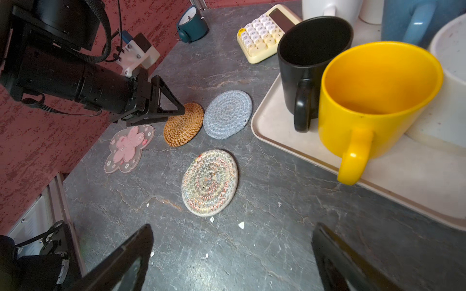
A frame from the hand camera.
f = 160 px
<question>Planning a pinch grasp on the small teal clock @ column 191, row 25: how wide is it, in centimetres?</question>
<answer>8.8</answer>
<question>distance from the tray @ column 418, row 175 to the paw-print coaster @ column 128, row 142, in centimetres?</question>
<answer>52.6</answer>
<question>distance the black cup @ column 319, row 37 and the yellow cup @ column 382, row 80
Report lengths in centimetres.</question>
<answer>9.4</answer>
